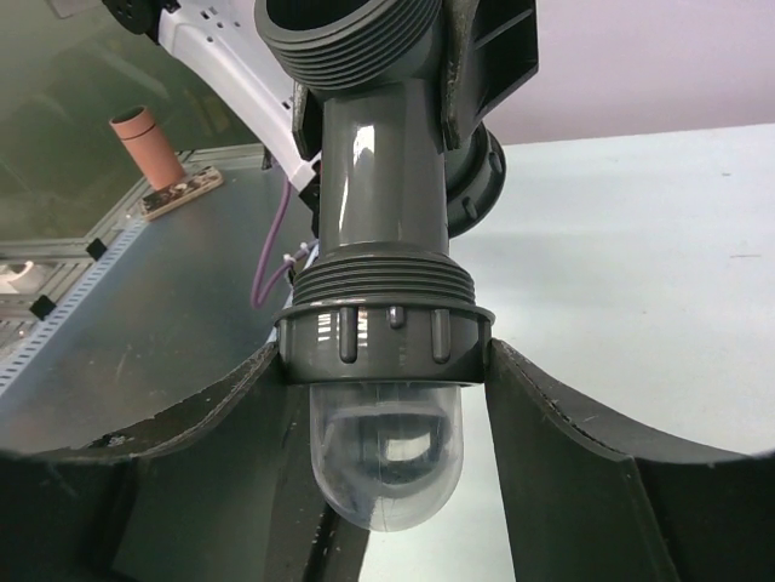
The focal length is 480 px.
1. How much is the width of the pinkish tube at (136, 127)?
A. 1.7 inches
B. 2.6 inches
B
